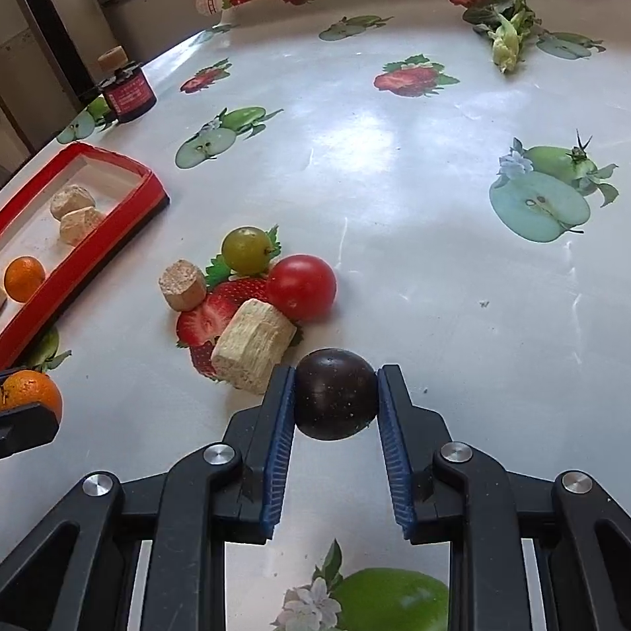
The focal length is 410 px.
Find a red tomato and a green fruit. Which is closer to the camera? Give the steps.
Red tomato: pixel (302, 283), depth ≈ 17.8 cm
Green fruit: pixel (537, 206), depth ≈ 20.6 cm
Depths: 17.8 < 20.6
Closer to the camera: red tomato
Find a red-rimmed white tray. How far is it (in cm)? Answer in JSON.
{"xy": [122, 173], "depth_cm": 31.7}
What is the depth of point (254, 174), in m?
0.281
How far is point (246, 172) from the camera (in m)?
0.286
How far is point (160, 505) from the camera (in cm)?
6.2
